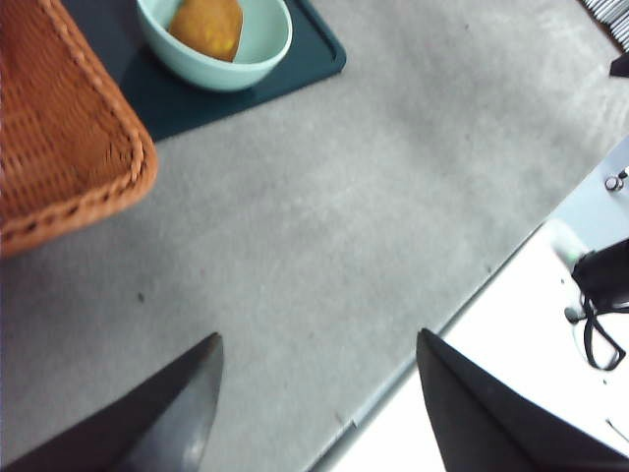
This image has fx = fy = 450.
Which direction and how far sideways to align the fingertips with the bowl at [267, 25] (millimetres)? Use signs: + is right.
-48
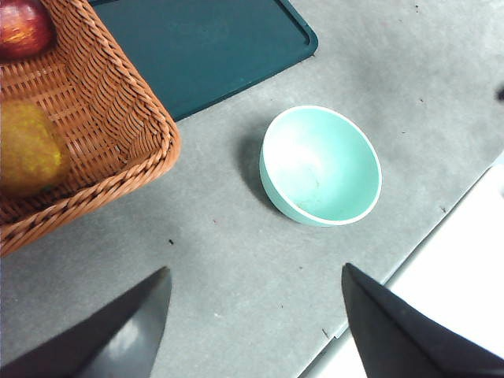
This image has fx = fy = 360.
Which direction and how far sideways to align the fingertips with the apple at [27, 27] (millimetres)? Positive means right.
-179
